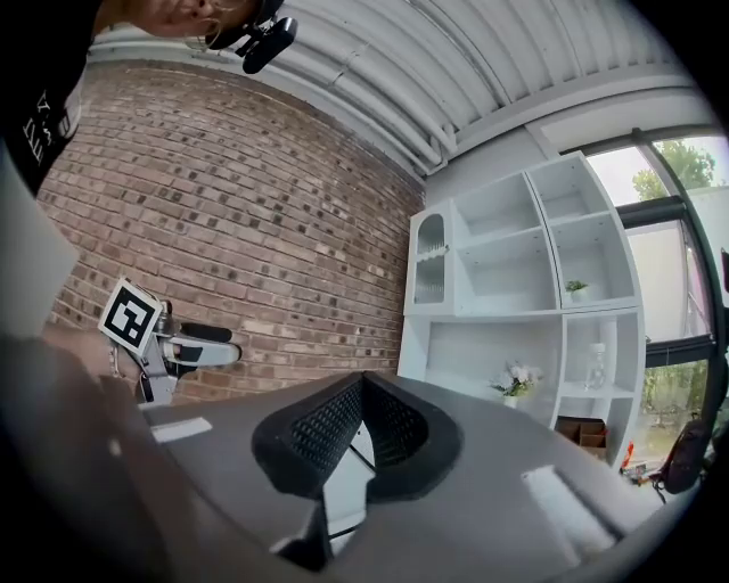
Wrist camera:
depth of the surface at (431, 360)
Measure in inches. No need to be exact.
41 inches.

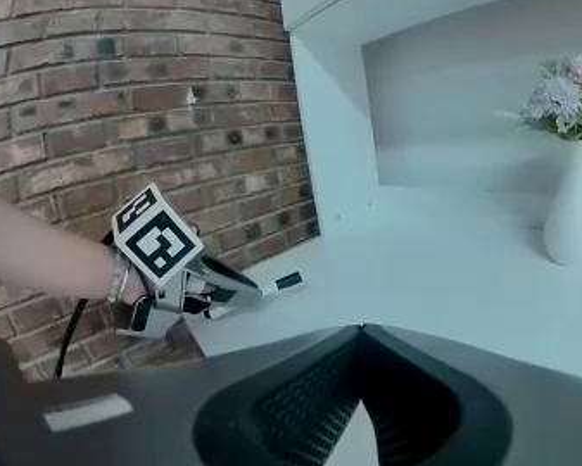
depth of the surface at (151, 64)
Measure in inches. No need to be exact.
19 inches.

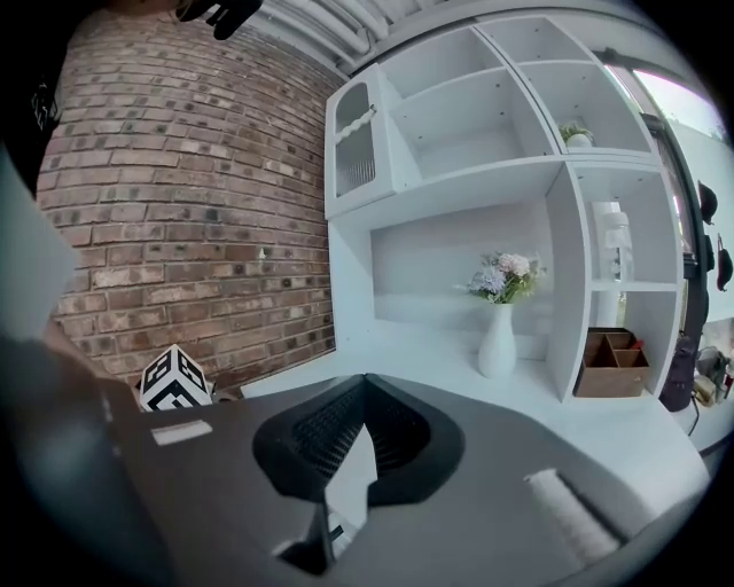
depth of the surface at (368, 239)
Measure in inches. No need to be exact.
31 inches.

